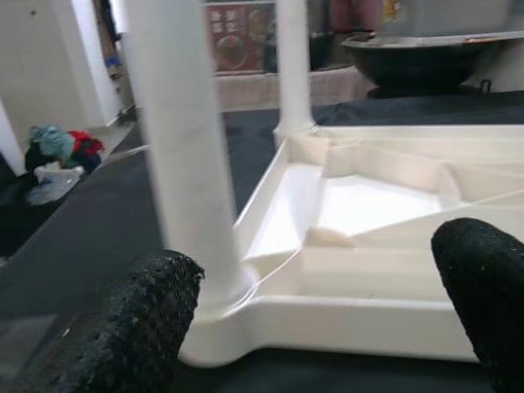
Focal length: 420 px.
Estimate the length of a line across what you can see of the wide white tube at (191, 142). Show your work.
True span ≈ 3.3 cm
Edges: (149, 150), (223, 137)
Span in pixels = √((223 - 149)² + (150 - 137)²) = 75 px
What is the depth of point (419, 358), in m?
0.22
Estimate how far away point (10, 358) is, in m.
0.24
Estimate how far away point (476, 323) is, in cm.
8.5
